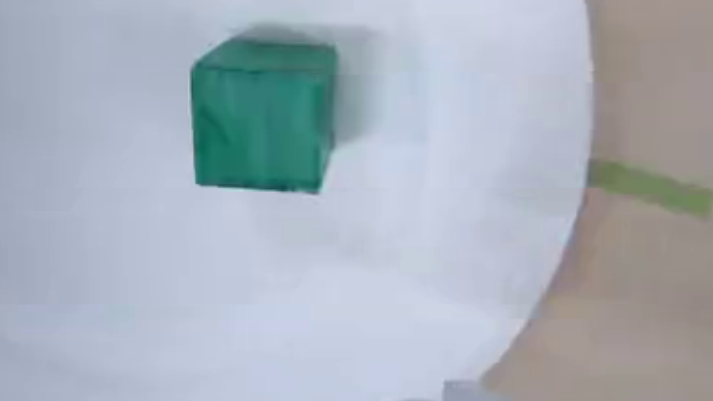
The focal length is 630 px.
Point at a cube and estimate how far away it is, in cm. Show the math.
Pixel: (263, 115)
Opposite edges: (192, 110), (334, 118)
Apparent size = √((334 − 192)² + (118 − 110)²) = 142 px
Physical size ≈ 2.1 cm
Distance = focal length × physical size / apparent size = 630 × 2.1 / 142 = 9.3 cm
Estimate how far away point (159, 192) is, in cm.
12.7
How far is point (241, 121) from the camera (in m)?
0.094
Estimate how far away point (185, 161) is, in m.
0.123
